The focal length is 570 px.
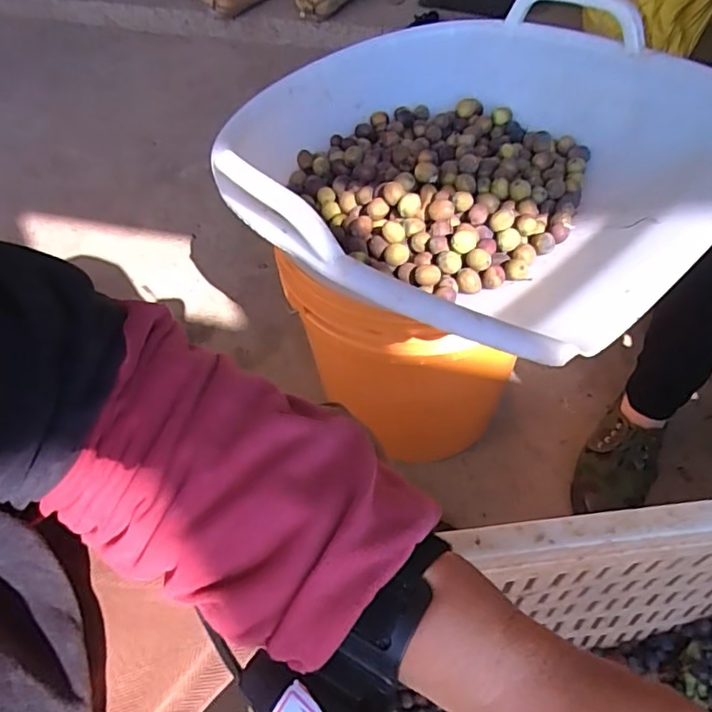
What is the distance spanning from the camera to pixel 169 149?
1.352 m

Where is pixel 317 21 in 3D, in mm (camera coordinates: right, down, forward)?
(-101, -899, 1539)

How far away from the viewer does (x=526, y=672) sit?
208mm

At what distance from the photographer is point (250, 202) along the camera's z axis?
16.92 inches

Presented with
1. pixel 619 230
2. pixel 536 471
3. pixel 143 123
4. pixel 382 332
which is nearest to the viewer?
pixel 619 230

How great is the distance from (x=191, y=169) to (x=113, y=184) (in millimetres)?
197

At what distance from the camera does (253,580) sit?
9.28 inches

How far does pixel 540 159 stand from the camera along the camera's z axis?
56.8cm

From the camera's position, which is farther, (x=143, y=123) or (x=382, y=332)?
(x=143, y=123)

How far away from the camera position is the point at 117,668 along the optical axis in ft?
1.092

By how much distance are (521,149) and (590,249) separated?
0.174 m

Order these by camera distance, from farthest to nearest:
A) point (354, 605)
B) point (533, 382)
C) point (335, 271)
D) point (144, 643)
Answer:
point (533, 382), point (335, 271), point (144, 643), point (354, 605)

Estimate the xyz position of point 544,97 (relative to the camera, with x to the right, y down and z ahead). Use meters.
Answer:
(0.201, -0.276, 0.603)

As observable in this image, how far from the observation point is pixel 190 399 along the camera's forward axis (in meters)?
0.251

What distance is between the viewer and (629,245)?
427 millimetres

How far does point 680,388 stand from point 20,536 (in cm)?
67.4

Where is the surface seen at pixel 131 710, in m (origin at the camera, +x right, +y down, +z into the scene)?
(-0.129, 0.205, 0.340)

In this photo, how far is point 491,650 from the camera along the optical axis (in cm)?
21.4

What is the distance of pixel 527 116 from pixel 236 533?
1.849ft

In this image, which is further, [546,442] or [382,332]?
[546,442]

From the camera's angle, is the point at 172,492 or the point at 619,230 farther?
the point at 619,230

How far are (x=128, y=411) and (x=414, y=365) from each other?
1.195 feet

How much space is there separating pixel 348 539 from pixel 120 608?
168 mm
